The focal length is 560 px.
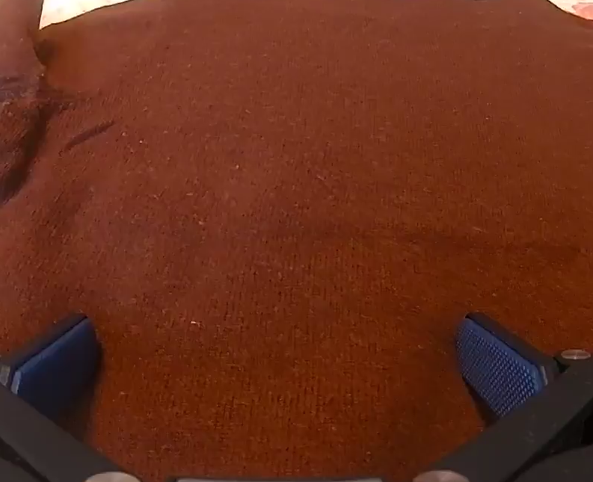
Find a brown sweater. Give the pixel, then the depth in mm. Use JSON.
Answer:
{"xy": [286, 155], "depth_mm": 200}

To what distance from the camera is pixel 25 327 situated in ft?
0.450

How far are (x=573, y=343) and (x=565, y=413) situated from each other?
0.260 ft

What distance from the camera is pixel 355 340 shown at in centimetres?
14.6

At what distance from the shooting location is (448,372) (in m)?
0.139

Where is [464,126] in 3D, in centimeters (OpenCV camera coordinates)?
(6.9, -4.6, 21.8)

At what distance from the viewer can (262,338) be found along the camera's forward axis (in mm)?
145

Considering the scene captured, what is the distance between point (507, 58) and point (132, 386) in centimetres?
24.2

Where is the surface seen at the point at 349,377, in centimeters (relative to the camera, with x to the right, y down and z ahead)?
(1.3, 3.4, 13.7)

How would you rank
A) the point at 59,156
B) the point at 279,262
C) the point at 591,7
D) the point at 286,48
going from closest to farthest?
1. the point at 279,262
2. the point at 59,156
3. the point at 286,48
4. the point at 591,7

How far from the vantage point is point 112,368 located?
5.36 inches

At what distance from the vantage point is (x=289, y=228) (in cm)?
17.4

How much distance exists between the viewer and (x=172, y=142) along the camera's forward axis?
205 millimetres

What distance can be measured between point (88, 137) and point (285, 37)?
0.397 ft

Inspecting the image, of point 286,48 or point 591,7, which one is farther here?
point 591,7

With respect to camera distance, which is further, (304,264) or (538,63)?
(538,63)

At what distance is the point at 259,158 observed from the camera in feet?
0.650

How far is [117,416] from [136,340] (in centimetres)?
2.3
